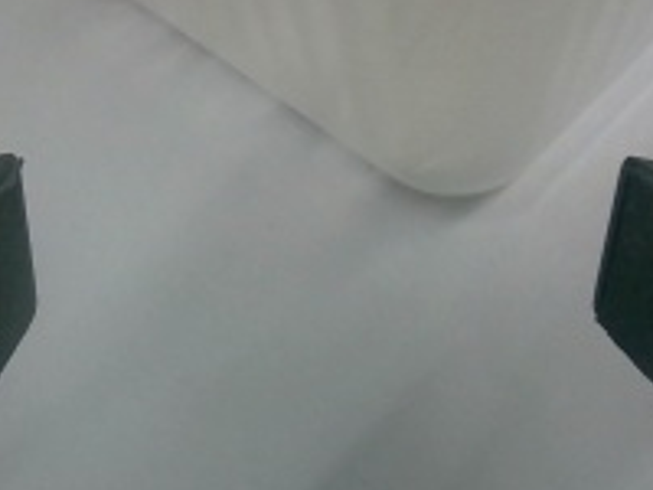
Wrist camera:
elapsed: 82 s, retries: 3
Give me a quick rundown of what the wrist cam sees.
The view is mostly a plain, pale grey-white surface. A smooth off-white object with a rounded corner comes in from the top, and a dark gripper finger shows at each side. Nothing is between the fingers.
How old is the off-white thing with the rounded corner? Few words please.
Can't tell from the photo.
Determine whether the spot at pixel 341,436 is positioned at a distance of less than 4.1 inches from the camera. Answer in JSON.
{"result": false}
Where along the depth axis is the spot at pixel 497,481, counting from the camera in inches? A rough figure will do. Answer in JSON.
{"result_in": 5}
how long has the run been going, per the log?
It has been going for 82 s.
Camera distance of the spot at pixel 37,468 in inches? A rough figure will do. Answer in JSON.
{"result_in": 6}
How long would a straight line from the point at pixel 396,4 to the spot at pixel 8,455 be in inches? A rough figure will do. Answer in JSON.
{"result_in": 5}
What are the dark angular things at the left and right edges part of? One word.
Gripper
